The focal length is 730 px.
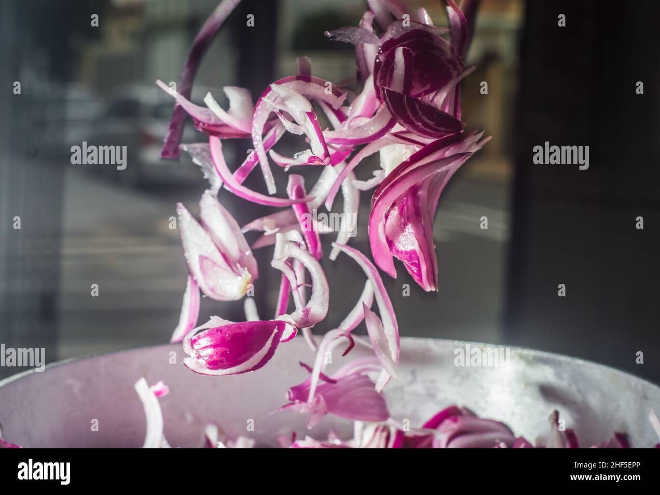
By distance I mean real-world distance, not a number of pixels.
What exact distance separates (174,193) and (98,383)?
88.2 inches

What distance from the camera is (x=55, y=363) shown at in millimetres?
663

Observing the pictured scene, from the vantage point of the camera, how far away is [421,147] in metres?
0.57

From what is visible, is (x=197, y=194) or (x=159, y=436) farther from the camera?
(x=197, y=194)

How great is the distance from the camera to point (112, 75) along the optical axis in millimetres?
2105

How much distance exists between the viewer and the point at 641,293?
2.01 metres

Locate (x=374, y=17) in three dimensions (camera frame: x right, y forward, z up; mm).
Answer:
(37, 598, 188)

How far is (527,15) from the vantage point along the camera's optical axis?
2.18 m

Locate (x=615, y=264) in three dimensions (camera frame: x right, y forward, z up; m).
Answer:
(0.82, 2.09, -0.05)

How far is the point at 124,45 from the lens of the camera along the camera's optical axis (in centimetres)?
206

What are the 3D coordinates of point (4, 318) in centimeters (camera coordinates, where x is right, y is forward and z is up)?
(-69, 156, -15)

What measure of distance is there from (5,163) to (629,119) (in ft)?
5.29

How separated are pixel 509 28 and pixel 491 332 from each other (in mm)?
1036

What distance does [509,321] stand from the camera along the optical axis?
92.8 inches

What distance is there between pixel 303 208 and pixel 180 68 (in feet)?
4.49

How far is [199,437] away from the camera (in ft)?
2.39

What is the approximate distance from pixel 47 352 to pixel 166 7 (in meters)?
0.96

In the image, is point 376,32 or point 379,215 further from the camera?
point 376,32

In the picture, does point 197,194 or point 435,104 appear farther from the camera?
point 197,194

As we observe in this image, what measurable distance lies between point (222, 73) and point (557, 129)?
39.1 inches

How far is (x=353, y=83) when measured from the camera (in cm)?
64
